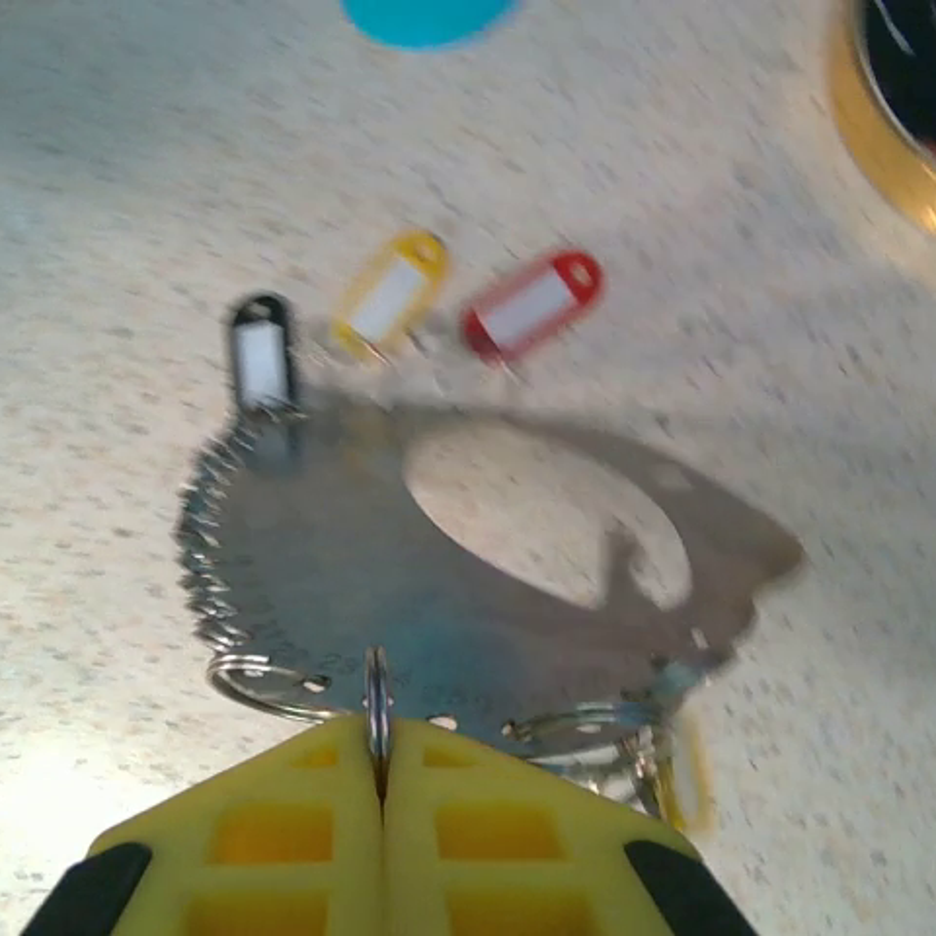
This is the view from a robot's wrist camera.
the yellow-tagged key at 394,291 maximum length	5 cm.
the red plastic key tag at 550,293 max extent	5 cm.
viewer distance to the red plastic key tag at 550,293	25 cm.
